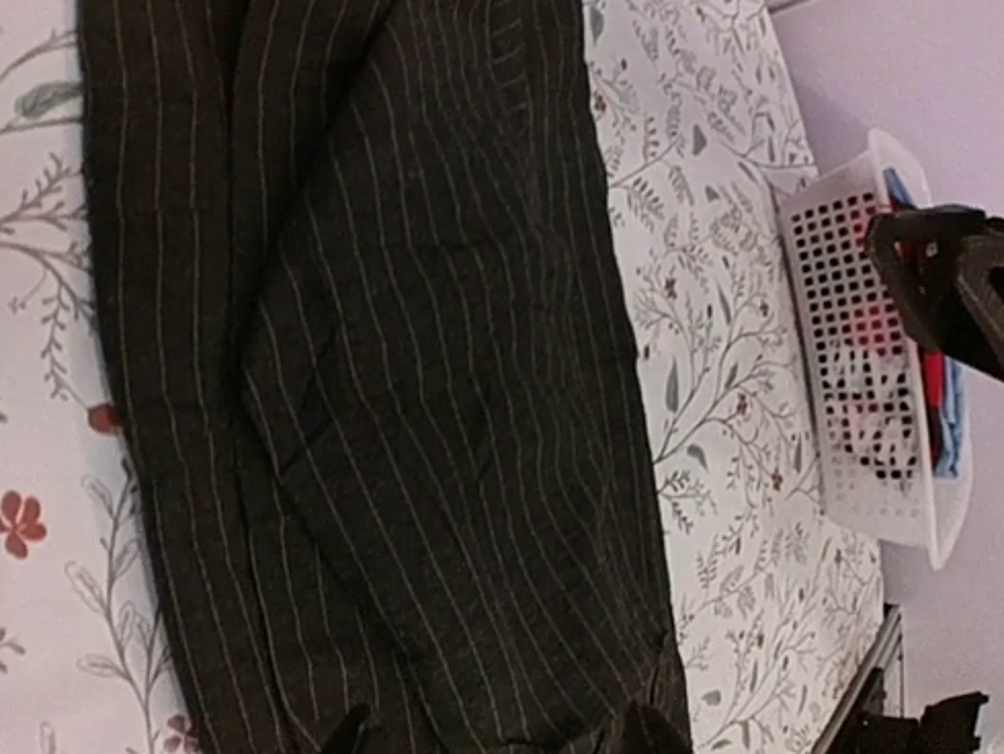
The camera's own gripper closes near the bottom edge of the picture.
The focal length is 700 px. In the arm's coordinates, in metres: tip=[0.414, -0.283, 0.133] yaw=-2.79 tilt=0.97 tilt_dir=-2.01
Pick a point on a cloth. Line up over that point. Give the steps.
Cloth: at (367, 339)
Going straight down, the gripper lands at: (201, 619)
Error right in the picture ≈ 0.046 m
Error up in the picture ≈ 0.085 m
Picture right, in the arm's axes = (cos(yaw), sin(yaw)) = (cos(-2.79), sin(-2.79)) = (-0.939, -0.344)
Picture up, in the arm's axes = (-sin(yaw), cos(yaw)) = (0.344, -0.939)
Move = error right × picture right + error up × picture up = 0.046 × (-0.939, -0.344) + 0.085 × (0.344, -0.939) = (-0.014, -0.096) m
New position = tip + move = (0.414, -0.283) + (-0.014, -0.096) = (0.400, -0.379) m
Distance to move = √((-0.014)² + (-0.096)²) = 0.097 m
Lined up already (within 0.02 m)? 0.097 ≥ 0.02, so no
